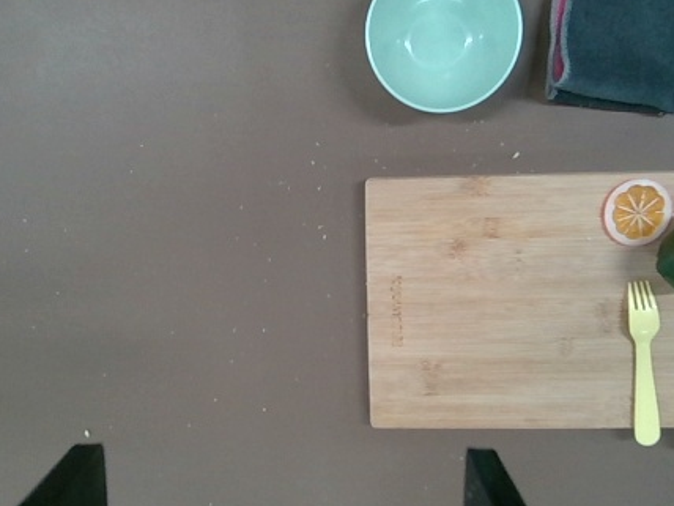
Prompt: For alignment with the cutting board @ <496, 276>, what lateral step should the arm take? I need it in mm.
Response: 162 millimetres to the right

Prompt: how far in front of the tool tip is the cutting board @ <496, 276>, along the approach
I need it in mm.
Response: 379 millimetres

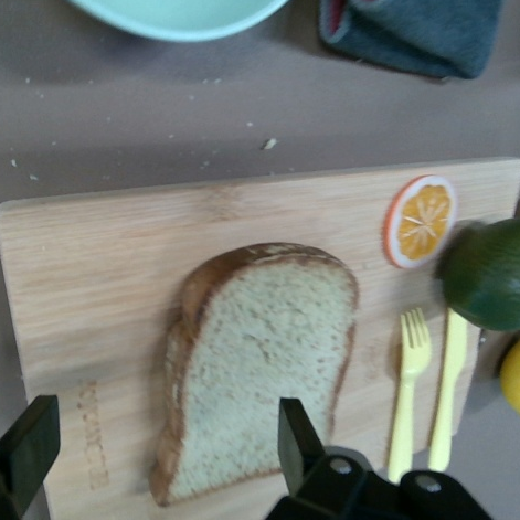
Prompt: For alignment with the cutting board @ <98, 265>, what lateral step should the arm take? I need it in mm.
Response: 34 millimetres to the left

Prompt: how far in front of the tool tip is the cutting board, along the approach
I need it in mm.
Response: 31 millimetres

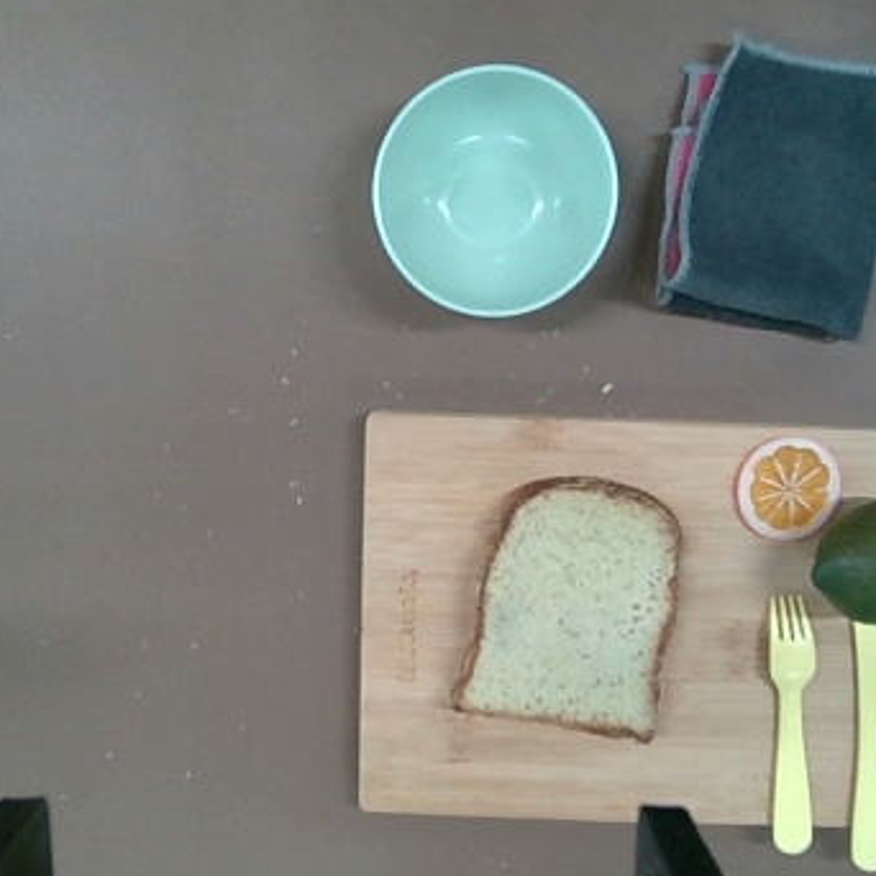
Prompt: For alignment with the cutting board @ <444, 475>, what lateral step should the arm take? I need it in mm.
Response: 29 millimetres to the right

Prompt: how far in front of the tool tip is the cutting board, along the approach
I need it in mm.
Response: 391 millimetres

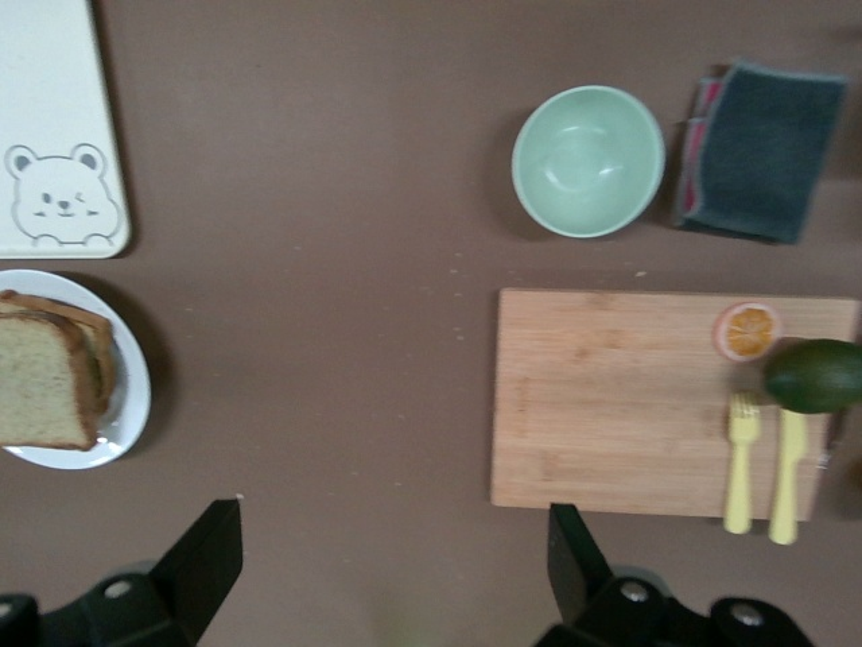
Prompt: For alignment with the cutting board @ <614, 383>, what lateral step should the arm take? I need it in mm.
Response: 193 millimetres to the right

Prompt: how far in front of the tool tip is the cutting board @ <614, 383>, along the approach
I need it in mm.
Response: 348 millimetres

